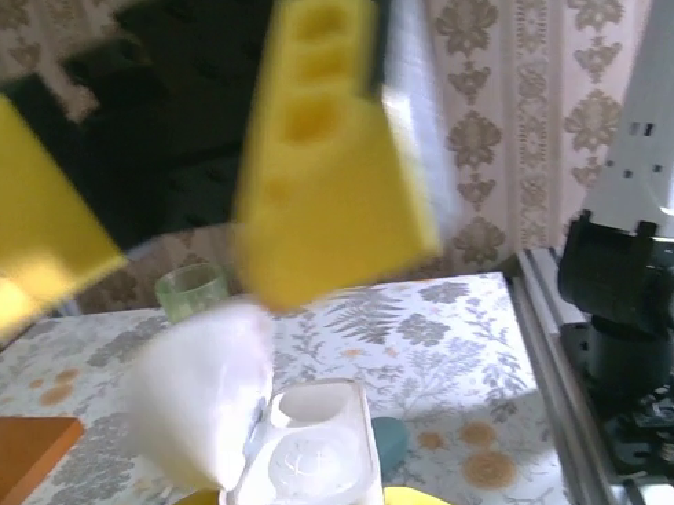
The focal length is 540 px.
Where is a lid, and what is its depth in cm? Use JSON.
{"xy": [202, 376], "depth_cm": 7.8}
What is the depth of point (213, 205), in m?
0.175
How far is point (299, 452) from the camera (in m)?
0.073
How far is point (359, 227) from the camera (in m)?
0.090
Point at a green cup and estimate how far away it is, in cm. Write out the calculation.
Pixel: (187, 291)
Edge pixels: (159, 303), (224, 273)
Size in pixels = sqrt((224 - 159)^2 + (303 - 273)^2) = 72 px
True size ≈ 8.2 cm
Distance = focal length * true size / size in pixels = 540 * 8.2 / 72 = 61.5 cm
